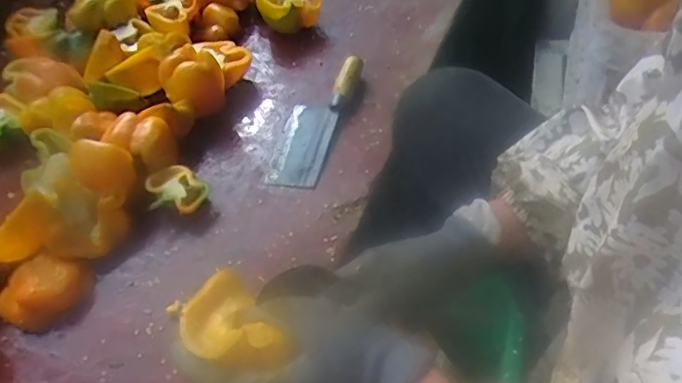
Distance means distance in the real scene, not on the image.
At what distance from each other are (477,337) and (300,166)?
0.286 m

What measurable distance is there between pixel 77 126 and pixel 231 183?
0.645ft

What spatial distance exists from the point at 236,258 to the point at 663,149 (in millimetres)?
445

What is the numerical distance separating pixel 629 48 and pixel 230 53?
496mm

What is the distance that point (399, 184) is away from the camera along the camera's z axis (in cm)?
60.7

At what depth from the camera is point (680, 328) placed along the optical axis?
222 millimetres

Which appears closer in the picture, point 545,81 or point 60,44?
point 60,44

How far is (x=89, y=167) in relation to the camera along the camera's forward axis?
0.616 metres

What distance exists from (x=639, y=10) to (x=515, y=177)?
0.249 m

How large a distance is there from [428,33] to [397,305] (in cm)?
53.1

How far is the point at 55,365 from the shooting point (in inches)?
19.79

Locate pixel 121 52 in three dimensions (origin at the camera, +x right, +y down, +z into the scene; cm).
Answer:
(-31.6, -19.9, 77.2)

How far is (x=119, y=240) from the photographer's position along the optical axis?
23.41 inches

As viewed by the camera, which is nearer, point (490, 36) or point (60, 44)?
point (60, 44)

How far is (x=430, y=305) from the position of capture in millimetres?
430

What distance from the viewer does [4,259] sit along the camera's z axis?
1.805 feet

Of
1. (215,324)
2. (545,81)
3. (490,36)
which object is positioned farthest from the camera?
(490,36)

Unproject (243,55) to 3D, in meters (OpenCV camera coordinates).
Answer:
(-0.140, -0.194, 0.768)

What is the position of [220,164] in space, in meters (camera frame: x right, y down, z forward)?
(-0.154, -0.035, 0.685)

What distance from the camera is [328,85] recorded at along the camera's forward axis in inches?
29.45

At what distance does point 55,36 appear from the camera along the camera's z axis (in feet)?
2.552

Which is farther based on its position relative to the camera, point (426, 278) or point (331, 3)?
point (331, 3)

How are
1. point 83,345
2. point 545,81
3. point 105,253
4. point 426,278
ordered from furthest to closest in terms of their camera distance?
point 545,81, point 105,253, point 83,345, point 426,278
